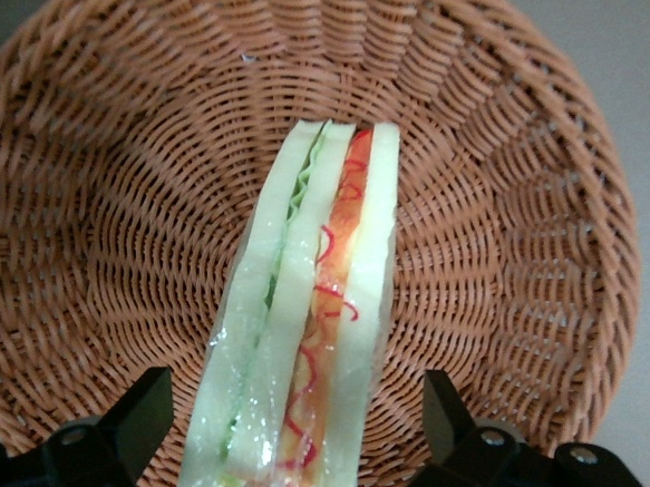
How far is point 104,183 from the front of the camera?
0.218m

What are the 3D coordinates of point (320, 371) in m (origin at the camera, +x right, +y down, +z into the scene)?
(-0.001, 0.037, 0.126)

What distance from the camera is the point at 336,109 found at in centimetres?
20.0

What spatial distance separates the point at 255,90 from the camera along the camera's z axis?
202 mm

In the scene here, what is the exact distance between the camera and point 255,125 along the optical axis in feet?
0.674

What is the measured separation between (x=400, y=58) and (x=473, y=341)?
0.142 metres

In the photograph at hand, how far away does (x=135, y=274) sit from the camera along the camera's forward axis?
8.95 inches

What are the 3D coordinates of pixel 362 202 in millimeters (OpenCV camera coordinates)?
(14, -15, 159)

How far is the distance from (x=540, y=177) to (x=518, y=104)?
0.032 m

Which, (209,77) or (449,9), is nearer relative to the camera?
(449,9)

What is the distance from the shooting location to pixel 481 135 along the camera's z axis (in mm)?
189

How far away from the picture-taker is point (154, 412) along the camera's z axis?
0.136m

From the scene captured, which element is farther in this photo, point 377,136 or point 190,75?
point 190,75

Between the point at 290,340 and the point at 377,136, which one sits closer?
the point at 290,340

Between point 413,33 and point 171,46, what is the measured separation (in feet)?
0.336

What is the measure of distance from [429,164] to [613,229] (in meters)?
0.079

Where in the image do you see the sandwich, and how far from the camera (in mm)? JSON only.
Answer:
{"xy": [308, 330], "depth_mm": 132}

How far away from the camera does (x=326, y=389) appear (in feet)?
0.405
